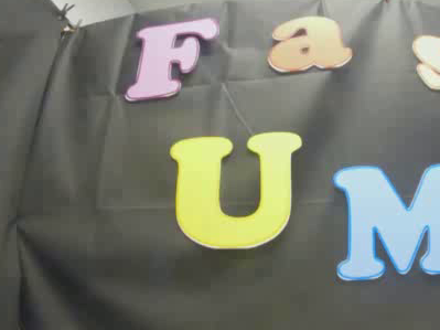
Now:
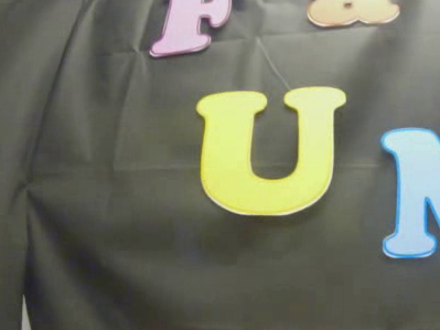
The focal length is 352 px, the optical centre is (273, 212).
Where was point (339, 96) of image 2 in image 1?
[295, 140]
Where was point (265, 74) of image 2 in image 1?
[230, 119]
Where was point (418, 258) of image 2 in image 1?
[369, 280]
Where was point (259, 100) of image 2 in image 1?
[225, 146]
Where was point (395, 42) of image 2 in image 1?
[347, 84]
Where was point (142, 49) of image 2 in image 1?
[118, 92]
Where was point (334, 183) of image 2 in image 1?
[293, 218]
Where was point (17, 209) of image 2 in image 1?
[9, 244]
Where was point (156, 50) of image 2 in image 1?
[130, 94]
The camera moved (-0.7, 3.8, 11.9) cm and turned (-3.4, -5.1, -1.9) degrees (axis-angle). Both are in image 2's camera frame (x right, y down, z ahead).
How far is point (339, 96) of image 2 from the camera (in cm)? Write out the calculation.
Same point in image 1: (295, 140)
Lens distortion: too large to triangulate
Estimated depth: about 78.8 cm
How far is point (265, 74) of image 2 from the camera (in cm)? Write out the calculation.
Same point in image 1: (230, 119)
Lens distortion: too large to triangulate
Estimated depth: about 83.2 cm
